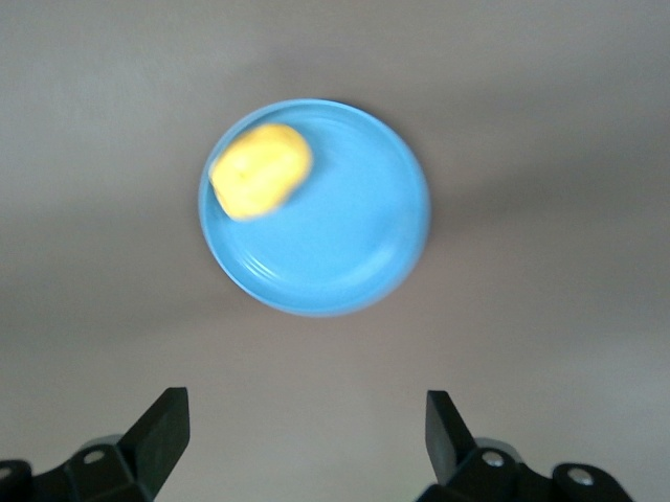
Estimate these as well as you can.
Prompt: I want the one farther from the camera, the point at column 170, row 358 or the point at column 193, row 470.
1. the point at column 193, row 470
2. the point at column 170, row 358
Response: 1.

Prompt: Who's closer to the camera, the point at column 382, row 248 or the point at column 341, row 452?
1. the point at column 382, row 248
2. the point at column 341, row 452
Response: 1.

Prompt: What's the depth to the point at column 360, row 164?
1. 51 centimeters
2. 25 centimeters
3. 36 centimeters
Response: 3.

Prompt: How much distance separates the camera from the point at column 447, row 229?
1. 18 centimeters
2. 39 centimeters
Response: 2.

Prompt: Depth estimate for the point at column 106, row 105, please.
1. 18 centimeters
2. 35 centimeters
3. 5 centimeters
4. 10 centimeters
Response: 2.

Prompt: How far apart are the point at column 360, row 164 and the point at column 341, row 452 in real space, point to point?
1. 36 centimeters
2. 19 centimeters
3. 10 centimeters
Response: 1.

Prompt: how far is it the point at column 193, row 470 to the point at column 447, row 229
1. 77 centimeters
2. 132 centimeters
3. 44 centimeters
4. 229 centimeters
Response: 3.

